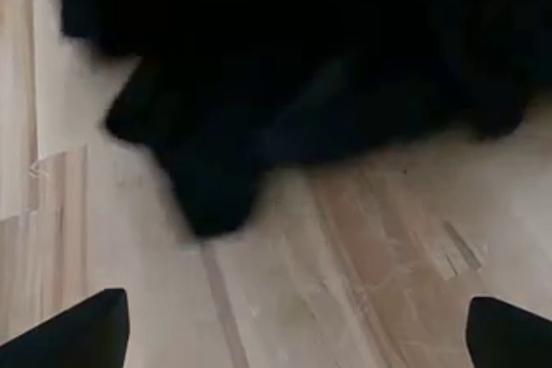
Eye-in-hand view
How far does the hand have to reach forward to get level with the small black garment located at (327, 38)?

Roughly 9.1 inches ahead of the tips.

Which way should the end effector shift to line up with the small black garment located at (327, 38), left or right?

I'm going with right.

Does pointing the jaws straight at the small black garment located at (327, 38) require an upward or a downward shift in the gripper camera image?

Up, toward the small black garment located at (327, 38).

